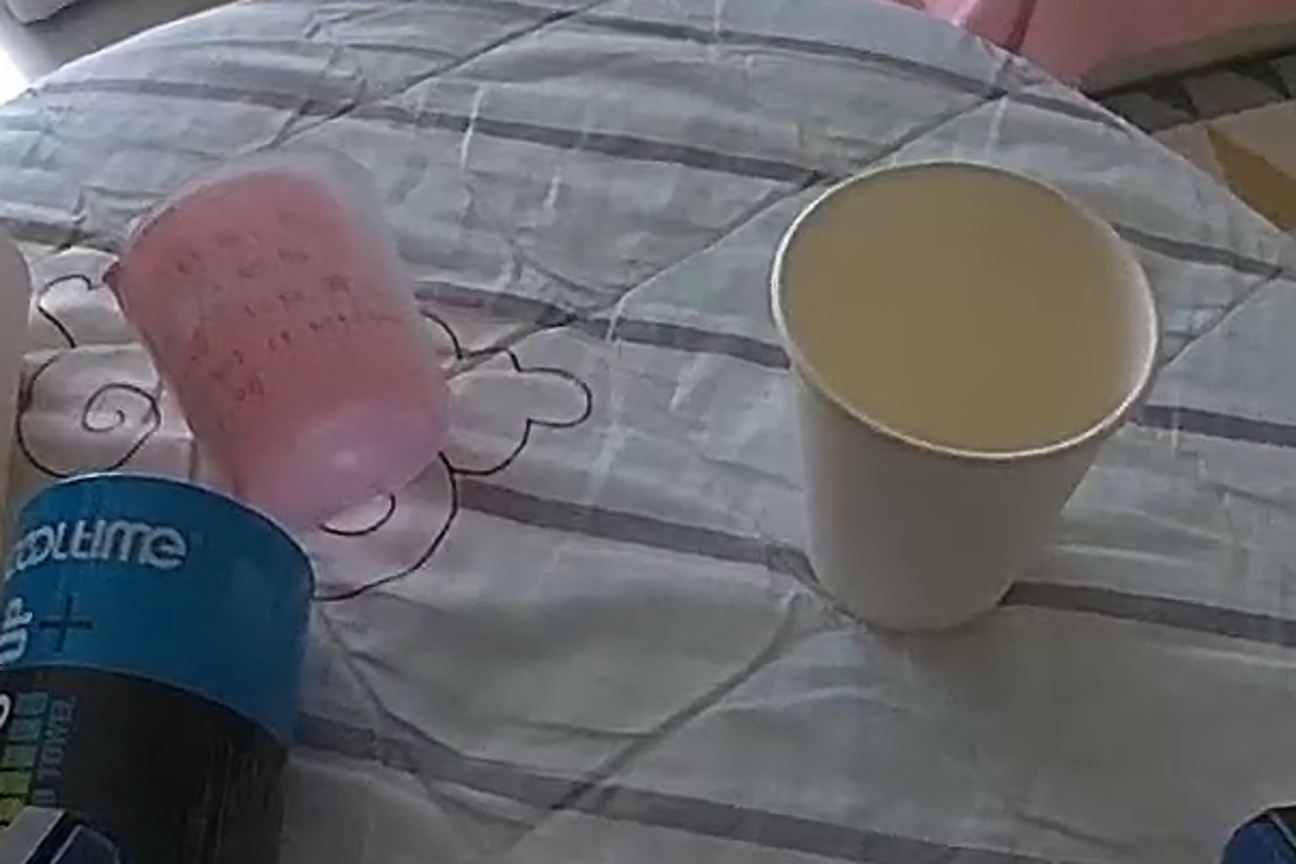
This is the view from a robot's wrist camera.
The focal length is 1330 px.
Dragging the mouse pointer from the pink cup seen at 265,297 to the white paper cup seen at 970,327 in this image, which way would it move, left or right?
Right
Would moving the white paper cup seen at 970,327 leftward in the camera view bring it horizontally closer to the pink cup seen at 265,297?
Yes
